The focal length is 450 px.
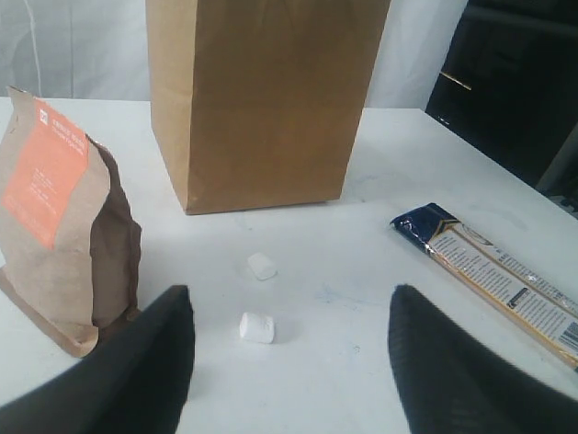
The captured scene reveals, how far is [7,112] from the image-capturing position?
61.2cm

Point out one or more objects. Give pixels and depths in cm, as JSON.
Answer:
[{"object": "brown paper bag", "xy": [265, 93], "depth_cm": 46.6}, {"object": "dark cabinet", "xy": [517, 79], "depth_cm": 230.3}, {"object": "long noodle pack", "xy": [498, 282], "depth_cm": 52.4}, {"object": "brown pouch", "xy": [62, 232], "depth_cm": 29.8}]

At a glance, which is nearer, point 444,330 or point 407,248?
point 444,330

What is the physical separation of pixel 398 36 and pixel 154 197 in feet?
2.255

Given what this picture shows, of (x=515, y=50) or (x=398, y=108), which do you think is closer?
(x=398, y=108)

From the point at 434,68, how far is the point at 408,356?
1064 mm

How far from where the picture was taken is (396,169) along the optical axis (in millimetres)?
757

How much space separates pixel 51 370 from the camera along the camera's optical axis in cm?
34.5

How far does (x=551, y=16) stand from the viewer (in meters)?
1.831

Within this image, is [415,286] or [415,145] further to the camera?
[415,145]

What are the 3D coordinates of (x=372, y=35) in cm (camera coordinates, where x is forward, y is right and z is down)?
(48.2, 9.0, -19.6)

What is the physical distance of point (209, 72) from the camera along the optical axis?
42.8 centimetres

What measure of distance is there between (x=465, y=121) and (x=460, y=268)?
2281 mm

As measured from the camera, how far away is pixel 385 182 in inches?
27.94

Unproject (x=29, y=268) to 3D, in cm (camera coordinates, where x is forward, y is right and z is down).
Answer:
(33.0, -18.7, 3.6)

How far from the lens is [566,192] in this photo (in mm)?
2420

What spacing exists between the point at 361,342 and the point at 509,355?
0.157 metres

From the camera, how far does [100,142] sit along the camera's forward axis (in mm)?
607
